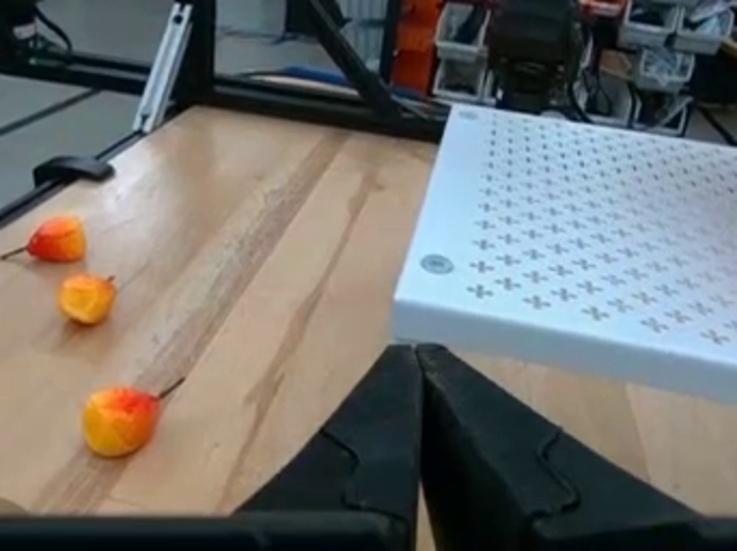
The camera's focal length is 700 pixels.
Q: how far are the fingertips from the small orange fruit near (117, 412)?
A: 23 cm
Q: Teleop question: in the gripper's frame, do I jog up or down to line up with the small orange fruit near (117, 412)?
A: down
